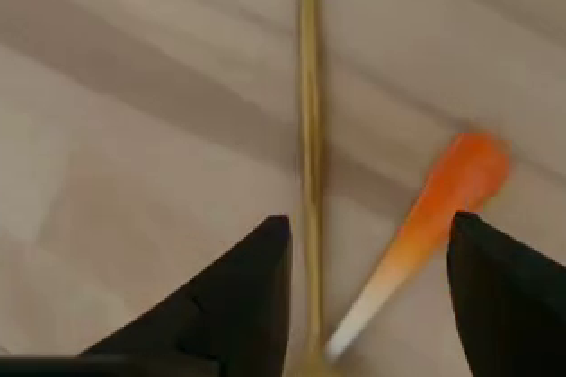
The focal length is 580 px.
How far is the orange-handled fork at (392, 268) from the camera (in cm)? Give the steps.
True span ≈ 9.6 cm
Endpoints: (325, 352), (497, 138)
Span in the image = sqrt((497 - 325)^2 + (352 - 138)^2) = 275 px
Distance = focal length * true span / span in the image = 580 * 9.6 / 275 = 20.2 cm
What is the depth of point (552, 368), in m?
0.07
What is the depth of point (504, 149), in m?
0.19
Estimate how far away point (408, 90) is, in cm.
19.3
